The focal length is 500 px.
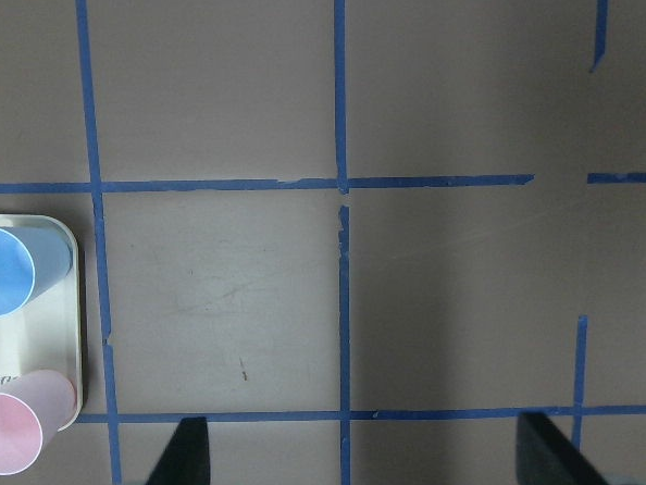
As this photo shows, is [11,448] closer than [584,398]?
Yes

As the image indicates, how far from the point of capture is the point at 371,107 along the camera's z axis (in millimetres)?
483

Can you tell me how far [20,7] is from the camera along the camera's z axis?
1.545 ft

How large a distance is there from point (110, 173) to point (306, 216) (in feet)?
0.641

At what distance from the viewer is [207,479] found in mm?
144

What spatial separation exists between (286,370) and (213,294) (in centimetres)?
10.8

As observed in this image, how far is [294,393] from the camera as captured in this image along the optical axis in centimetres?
52.0

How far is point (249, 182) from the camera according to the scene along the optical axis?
1.615 feet

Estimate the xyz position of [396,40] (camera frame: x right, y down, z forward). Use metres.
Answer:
(0.069, -0.190, 0.475)

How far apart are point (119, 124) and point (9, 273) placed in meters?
0.177

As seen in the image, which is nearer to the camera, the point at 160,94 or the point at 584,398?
the point at 160,94

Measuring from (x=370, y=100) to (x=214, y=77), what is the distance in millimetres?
149

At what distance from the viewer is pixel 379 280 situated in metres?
0.505

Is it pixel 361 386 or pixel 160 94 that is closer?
pixel 160 94

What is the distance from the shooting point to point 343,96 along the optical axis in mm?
482

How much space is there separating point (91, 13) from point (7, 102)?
119 millimetres

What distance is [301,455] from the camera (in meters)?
0.528

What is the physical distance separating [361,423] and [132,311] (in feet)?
0.859

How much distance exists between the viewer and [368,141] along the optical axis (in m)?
0.487

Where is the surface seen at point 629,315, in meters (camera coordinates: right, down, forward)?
(0.309, 0.074, 0.510)

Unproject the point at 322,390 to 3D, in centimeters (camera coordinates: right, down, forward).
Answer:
(-0.1, 15.3, 51.9)
